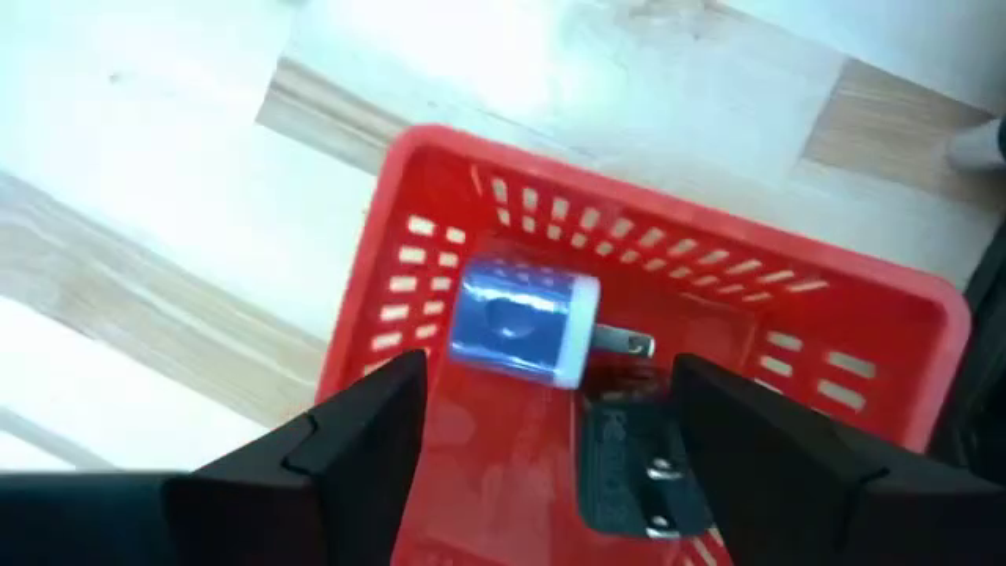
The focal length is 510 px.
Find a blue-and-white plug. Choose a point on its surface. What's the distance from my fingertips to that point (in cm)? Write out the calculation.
Where the fingertips would meet: pixel (553, 374), depth ≈ 10.9 cm
Blue-and-white plug: pixel (527, 330), depth ≈ 11.6 cm
Forward = object depth - fingertip depth = 11.6 - 10.9 = 0.7 cm
Right of the fingertips ≈ -0.5 cm
Down from the fingertips ≈ -0.9 cm
Straight-line distance = √(forward² + right² + down²) = √(0.7² + (-0.5)² + (-0.9)²) = 1.2 cm
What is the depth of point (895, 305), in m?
0.093
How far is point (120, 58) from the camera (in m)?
0.165
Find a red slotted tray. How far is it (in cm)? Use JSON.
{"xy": [881, 323], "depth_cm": 10.2}
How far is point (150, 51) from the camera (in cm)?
16.4
